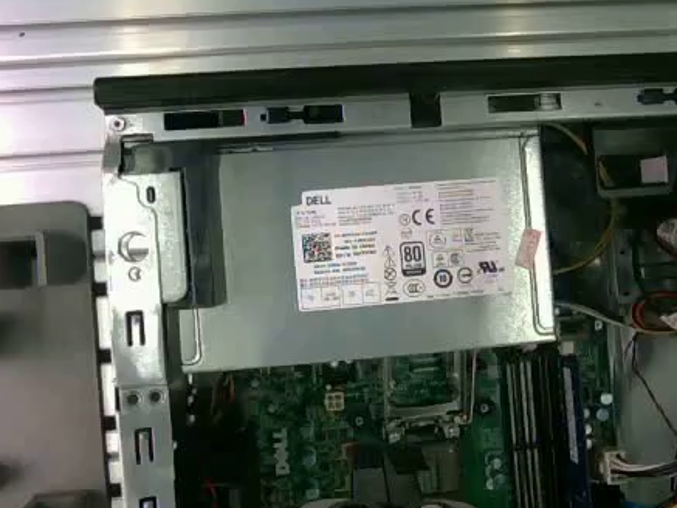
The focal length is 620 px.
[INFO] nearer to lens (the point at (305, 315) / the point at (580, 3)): point at (305, 315)
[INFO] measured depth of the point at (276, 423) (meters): 0.356
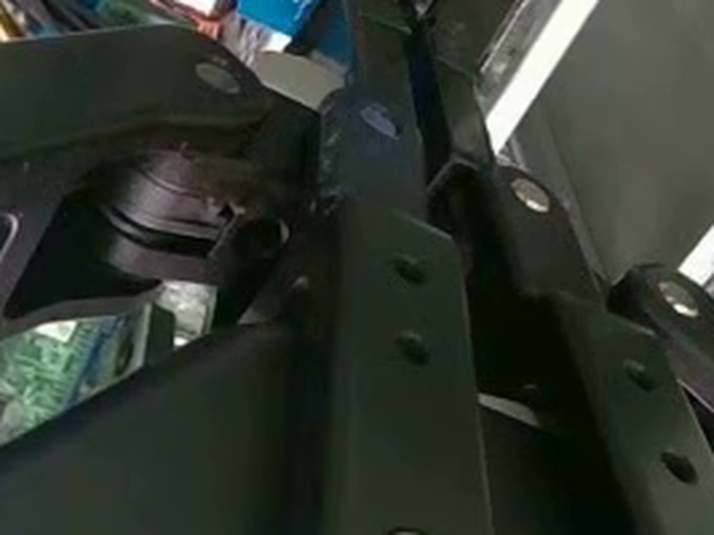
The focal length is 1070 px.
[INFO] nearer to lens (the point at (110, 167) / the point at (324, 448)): point at (324, 448)
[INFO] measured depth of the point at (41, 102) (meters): 0.092
